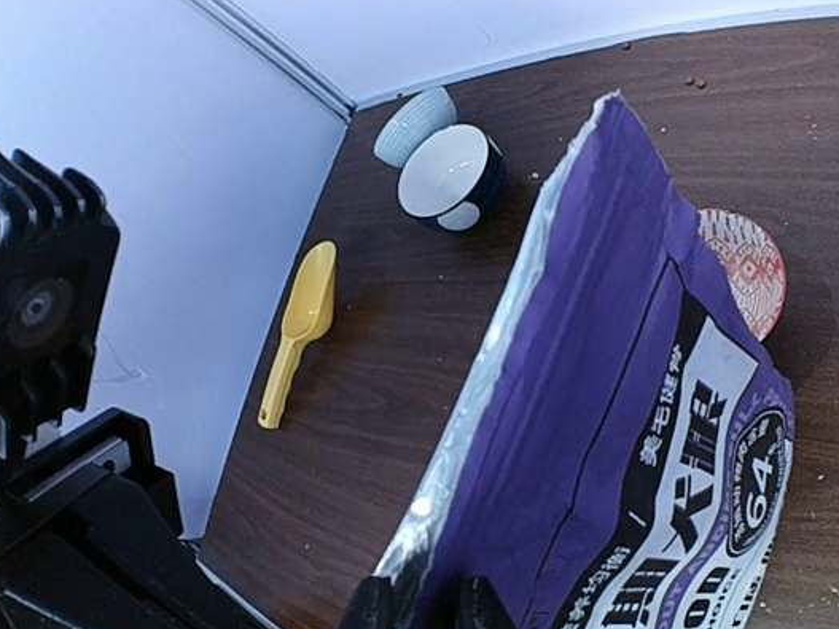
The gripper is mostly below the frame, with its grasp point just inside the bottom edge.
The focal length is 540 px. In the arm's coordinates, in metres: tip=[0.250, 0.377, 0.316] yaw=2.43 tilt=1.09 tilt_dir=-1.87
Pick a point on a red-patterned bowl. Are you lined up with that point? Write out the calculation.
Red-patterned bowl: pixel (747, 250)
Where the gripper would land if lowered vertically: (705, 572)
Gap right in the picture ≈ 0.084 m
Gap up in the picture ≈ 0.202 m
Picture right, in the arm's axes = (cos(yaw), sin(yaw)) = (cos(2.43), sin(2.43)) = (-0.757, 0.653)
Picture up, in the arm's axes = (-sin(yaw), cos(yaw)) = (-0.653, -0.757)
Move = gap right · picture right + gap up · picture up = 0.084 · (-0.757, 0.653) + 0.202 · (-0.653, -0.757) = (-0.195, -0.098) m
Target = tip + move = (0.250, 0.377) + (-0.195, -0.098) = (0.055, 0.279) m
Length of the move = √((-0.195)² + (-0.098)²) = 0.218 m
Lined up (within 0.02 m)? 0.218 ≥ 0.02, so no
